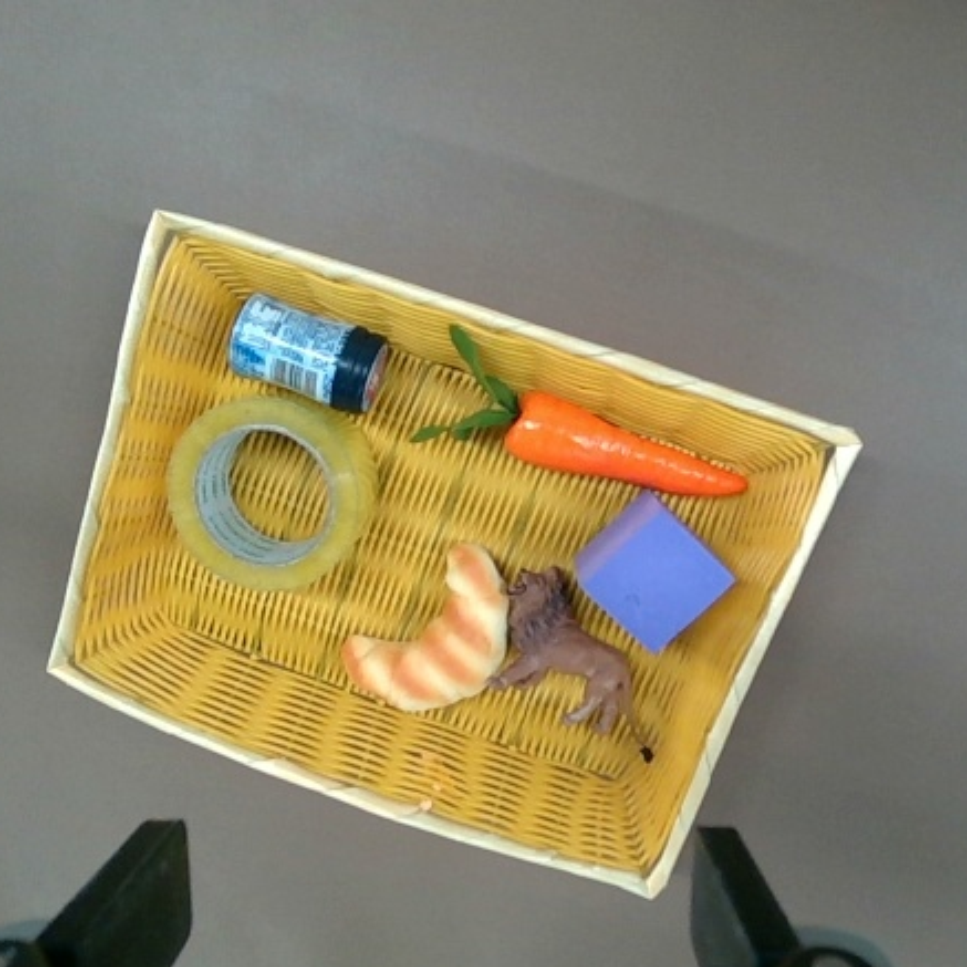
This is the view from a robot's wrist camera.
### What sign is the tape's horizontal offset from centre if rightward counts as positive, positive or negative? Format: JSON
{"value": "negative"}

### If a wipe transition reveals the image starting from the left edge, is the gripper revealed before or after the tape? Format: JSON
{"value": "after"}

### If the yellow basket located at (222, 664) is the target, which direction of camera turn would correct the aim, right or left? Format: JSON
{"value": "left"}

